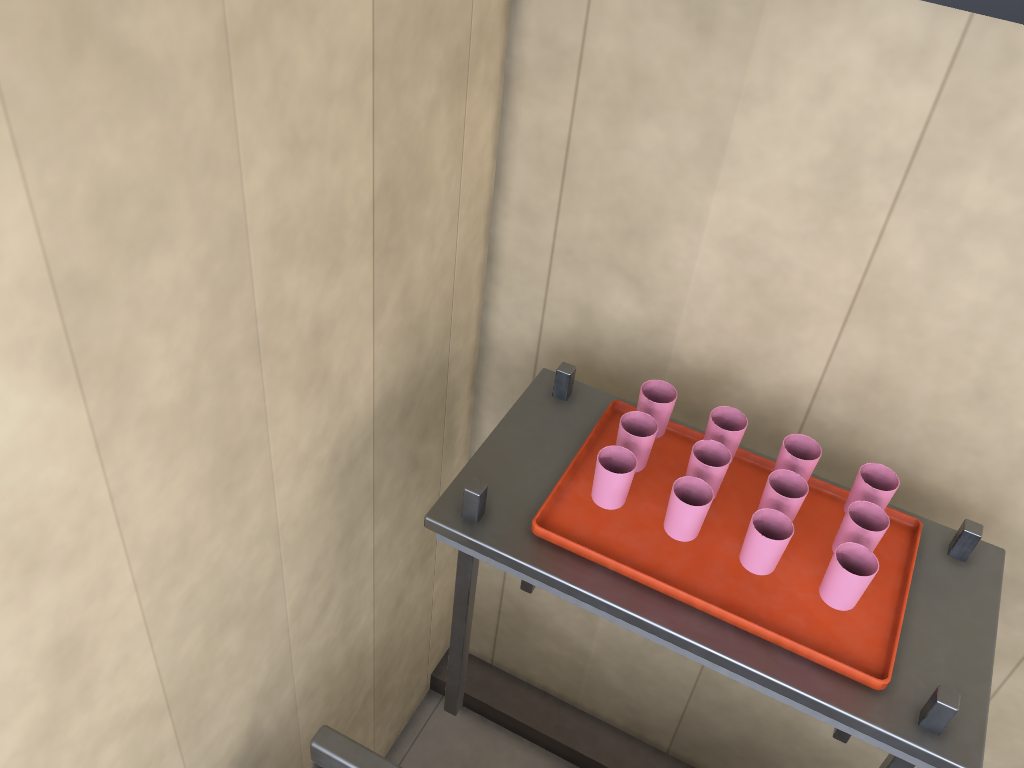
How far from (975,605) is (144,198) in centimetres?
141.0

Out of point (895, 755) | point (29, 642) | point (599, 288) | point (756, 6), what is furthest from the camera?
point (599, 288)

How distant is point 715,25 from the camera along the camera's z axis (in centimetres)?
153.7

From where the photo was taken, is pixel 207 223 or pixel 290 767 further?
pixel 290 767

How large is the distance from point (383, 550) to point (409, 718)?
997mm

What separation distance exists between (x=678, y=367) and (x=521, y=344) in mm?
377

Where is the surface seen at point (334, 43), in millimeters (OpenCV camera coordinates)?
(-239, -459, 1241)

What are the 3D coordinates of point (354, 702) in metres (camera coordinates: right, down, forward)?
(-0.398, 0.805, 2.328)

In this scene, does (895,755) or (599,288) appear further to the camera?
(599,288)

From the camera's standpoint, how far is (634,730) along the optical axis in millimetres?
2793

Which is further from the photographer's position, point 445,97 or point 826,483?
point 826,483

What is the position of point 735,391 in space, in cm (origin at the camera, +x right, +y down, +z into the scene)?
(46.8, 1.6, 193.0)

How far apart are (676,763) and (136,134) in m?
2.434

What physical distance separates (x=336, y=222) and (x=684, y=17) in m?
0.685

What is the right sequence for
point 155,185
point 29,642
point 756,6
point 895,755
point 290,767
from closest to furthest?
point 155,185, point 29,642, point 895,755, point 756,6, point 290,767

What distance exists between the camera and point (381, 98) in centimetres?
139.9

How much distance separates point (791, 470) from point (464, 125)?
2.775 ft

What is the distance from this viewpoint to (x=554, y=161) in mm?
1822

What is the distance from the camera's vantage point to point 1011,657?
198.6 centimetres

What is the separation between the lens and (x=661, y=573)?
151.5 cm

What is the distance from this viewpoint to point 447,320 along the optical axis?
195.9cm

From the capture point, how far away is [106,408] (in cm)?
109.8

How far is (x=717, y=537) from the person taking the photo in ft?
5.205
